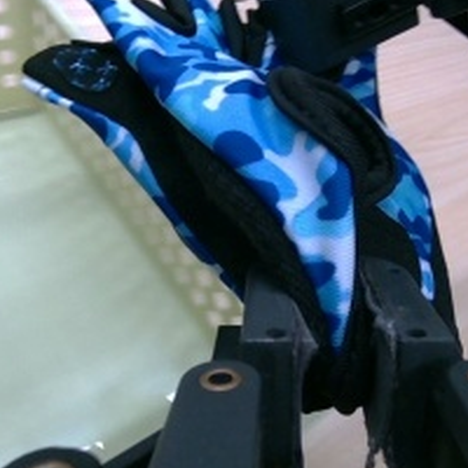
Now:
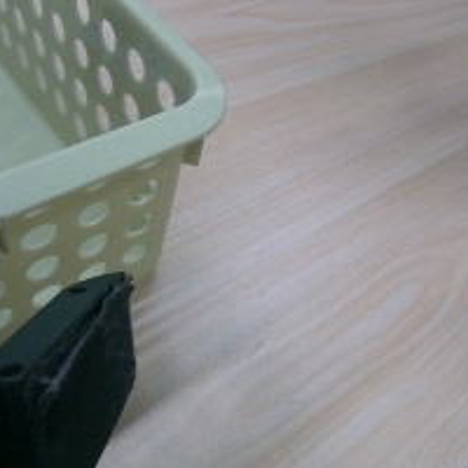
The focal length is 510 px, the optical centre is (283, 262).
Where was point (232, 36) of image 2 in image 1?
hidden
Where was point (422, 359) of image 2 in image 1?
out of view
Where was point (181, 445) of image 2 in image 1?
out of view
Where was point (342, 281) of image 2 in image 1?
hidden
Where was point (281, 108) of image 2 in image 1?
hidden
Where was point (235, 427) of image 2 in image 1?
out of view
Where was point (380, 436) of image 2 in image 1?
out of view
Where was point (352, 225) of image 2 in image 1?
hidden
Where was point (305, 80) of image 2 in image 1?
hidden
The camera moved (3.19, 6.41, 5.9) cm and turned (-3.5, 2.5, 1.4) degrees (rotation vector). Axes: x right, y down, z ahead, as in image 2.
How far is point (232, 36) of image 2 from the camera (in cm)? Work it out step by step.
Same point in image 1: hidden, so can't triangulate
Depth by eye ≈ 29.6 cm
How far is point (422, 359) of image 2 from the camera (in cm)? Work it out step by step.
Same point in image 1: out of view, so can't triangulate
Depth by eye ≈ 20.2 cm
